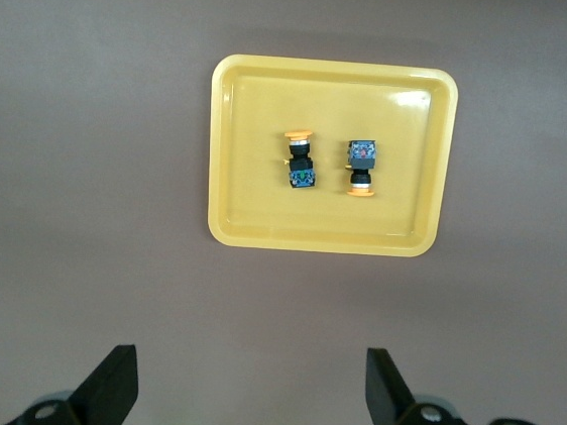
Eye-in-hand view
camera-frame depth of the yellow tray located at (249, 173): 575 mm
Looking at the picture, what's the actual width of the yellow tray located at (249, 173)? 335 mm
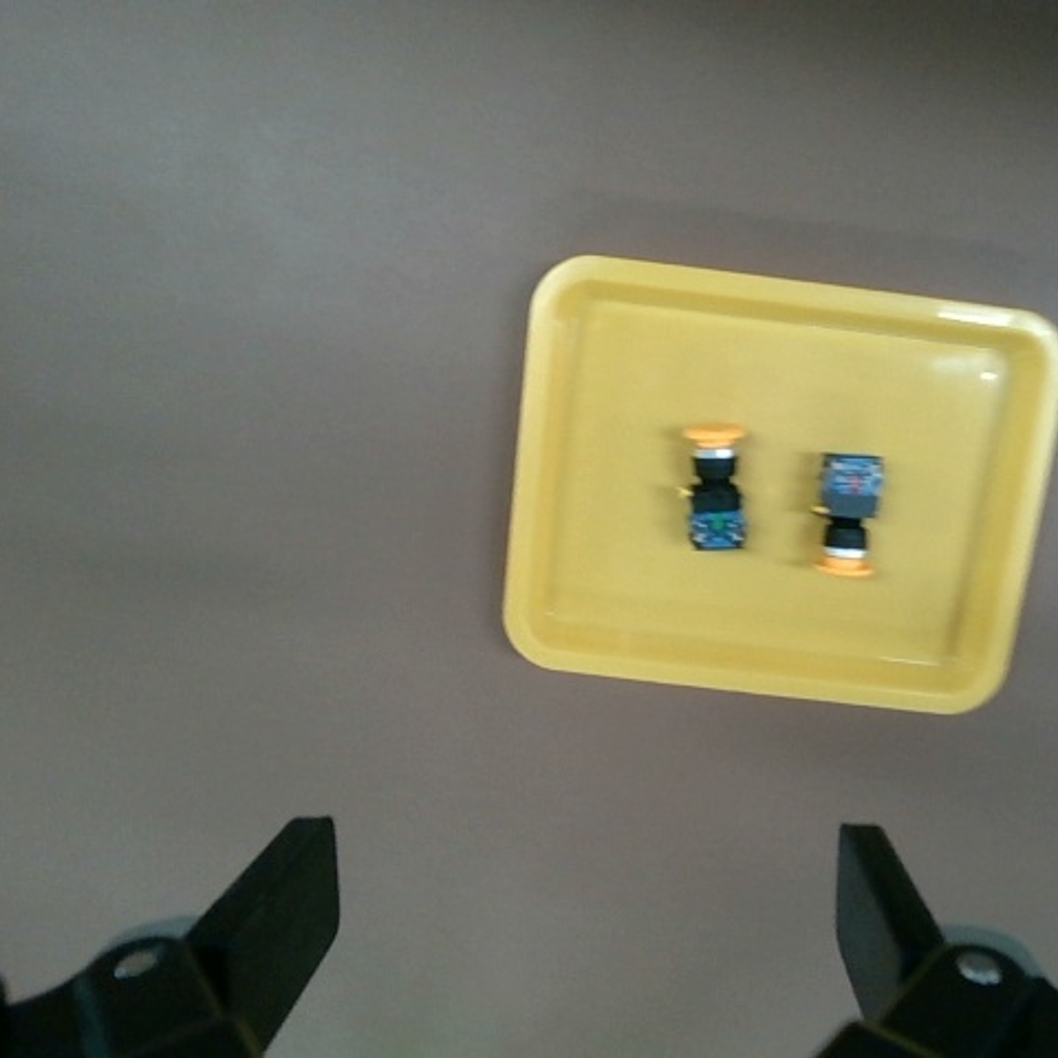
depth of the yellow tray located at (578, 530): 574 mm
